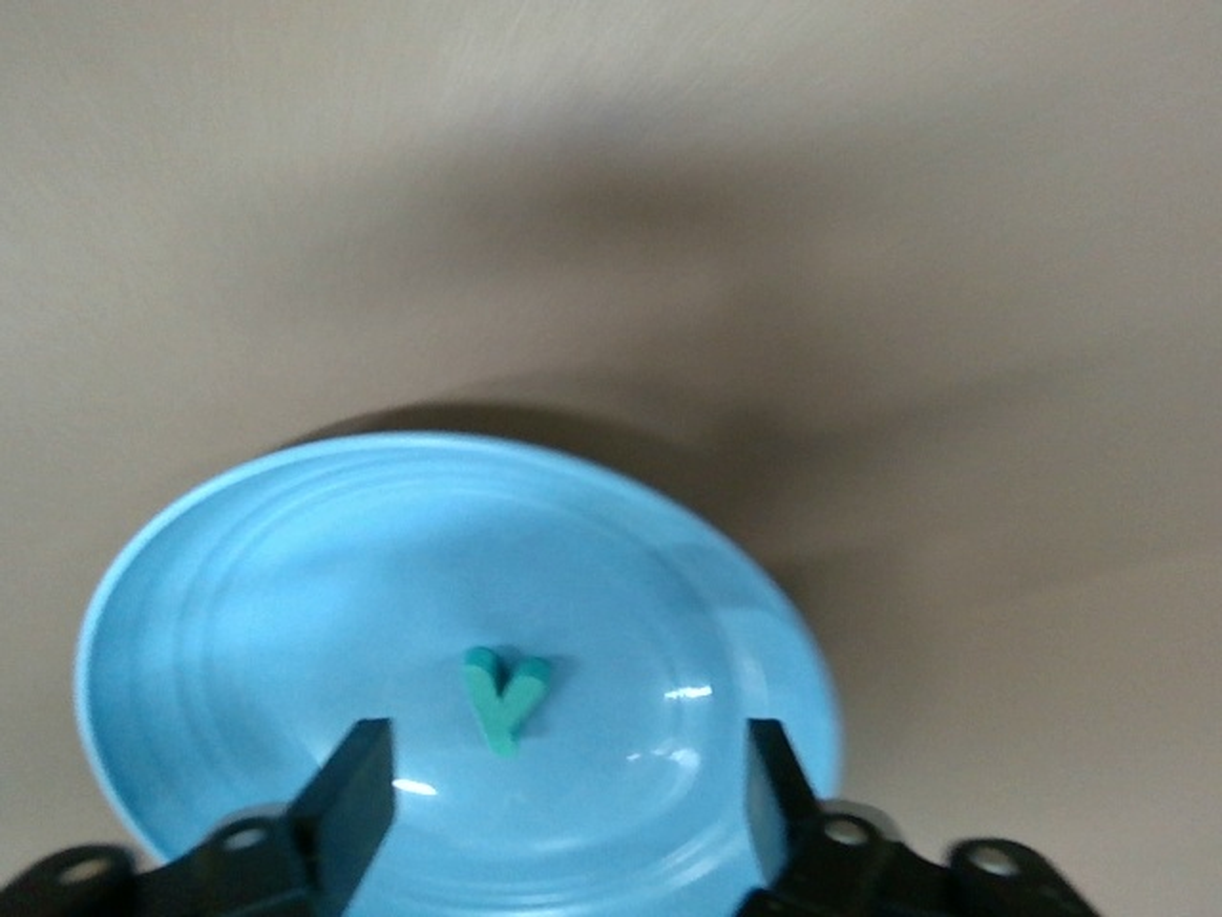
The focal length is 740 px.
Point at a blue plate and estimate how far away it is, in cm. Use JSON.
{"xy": [312, 593], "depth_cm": 20.0}
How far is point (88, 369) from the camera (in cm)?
18.2
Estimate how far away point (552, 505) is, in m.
0.182
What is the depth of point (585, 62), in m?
0.152
